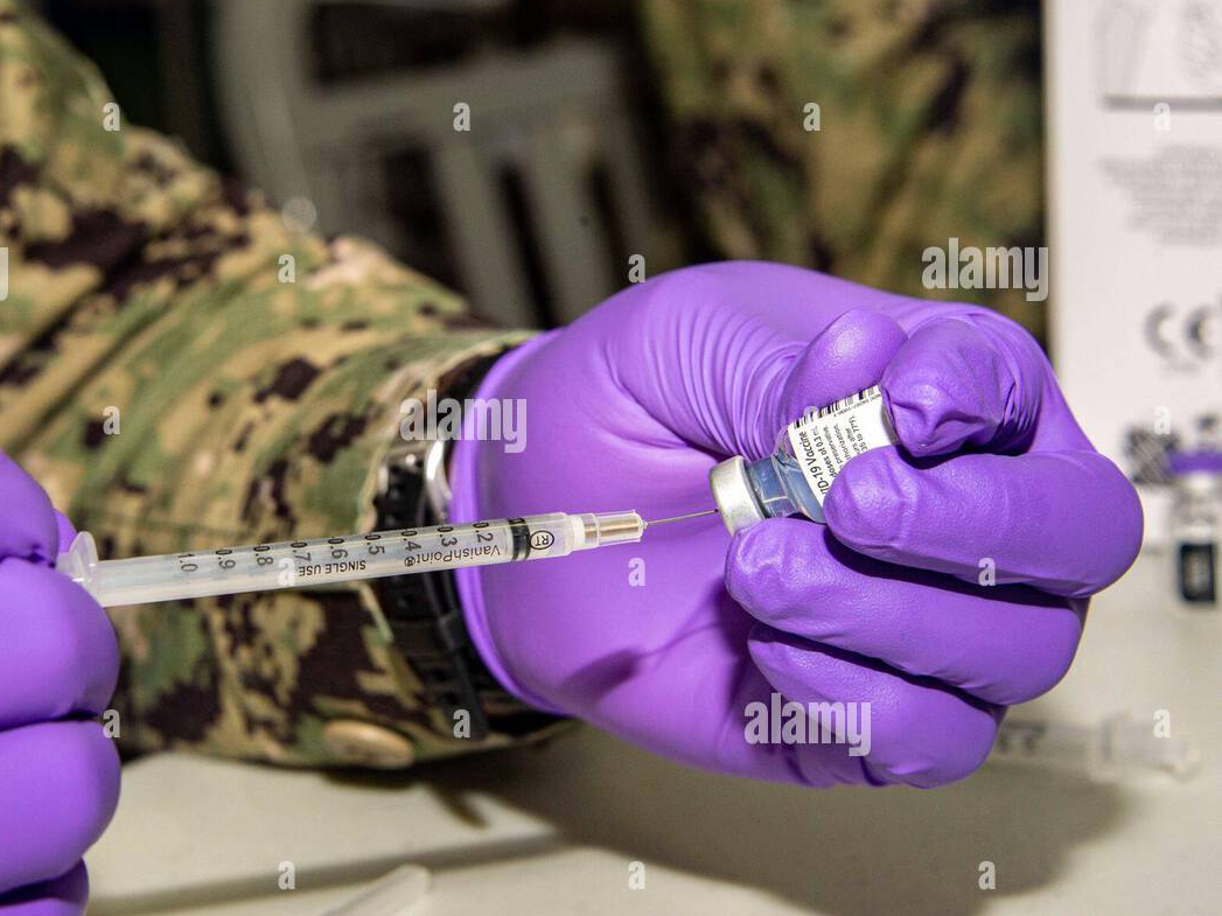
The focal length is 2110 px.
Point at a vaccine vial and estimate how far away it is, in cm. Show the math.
Location: (802, 462)
Endpoints: (721, 514), (887, 408)
Span in pixels = √((887 - 721)² + (514 - 408)²) = 197 px
True span ≈ 3.0 cm
Depth = focal length × true span / span in pixels = 2110 × 3.0 / 197 = 32.1 cm
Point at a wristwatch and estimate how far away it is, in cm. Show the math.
Location: (438, 592)
Endpoints: (438, 389), (472, 740)
Span in pixels = √((472 - 438)² + (740 - 389)²) = 353 px
True span ≈ 6.3 cm
Depth = focal length × true span / span in pixels = 2110 × 6.3 / 353 = 37.7 cm
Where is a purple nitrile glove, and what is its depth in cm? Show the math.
Location: (793, 592)
Endpoints: (453, 507), (1132, 556)
Span in pixels = √((1132 - 453)² + (556 - 507)²) = 681 px
True span ≈ 10.8 cm
Depth = focal length × true span / span in pixels = 2110 × 10.8 / 681 = 33.5 cm
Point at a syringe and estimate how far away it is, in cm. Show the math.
Location: (346, 556)
Endpoints: (58, 568), (710, 514)
Span in pixels = √((710 - 58)² + (568 - 514)²) = 654 px
True span ≈ 10.5 cm
Depth = focal length × true span / span in pixels = 2110 × 10.5 / 654 = 33.9 cm
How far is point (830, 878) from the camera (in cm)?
35.9
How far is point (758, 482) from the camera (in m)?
0.326
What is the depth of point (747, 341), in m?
0.342
